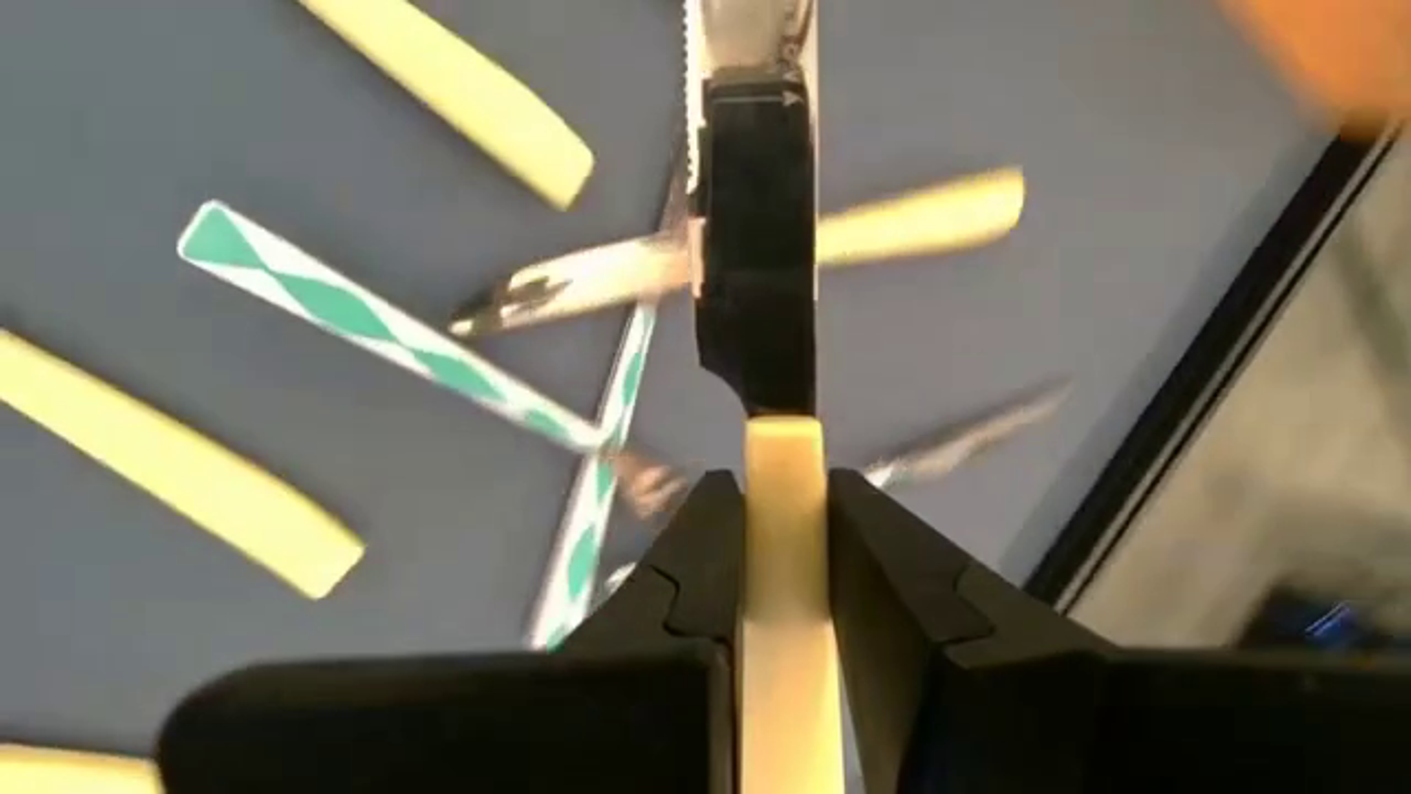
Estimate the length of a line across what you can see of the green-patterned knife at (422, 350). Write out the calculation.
Physical size ≈ 12.4 cm
Edges: (190, 224), (598, 446)
Size in pixels = √((598 - 190)² + (446 - 224)²) = 464 px
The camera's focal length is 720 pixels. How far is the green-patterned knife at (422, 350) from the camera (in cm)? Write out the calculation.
Depth = focal length × physical size / size in pixels = 720 × 12.4 / 464 = 19.2 cm
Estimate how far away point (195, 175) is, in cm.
17.5
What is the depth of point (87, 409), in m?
0.174
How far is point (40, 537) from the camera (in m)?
0.181
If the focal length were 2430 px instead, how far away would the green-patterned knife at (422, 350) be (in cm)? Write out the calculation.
Depth = focal length × physical size / size in pixels = 2430 × 12.4 / 464 = 64.9 cm
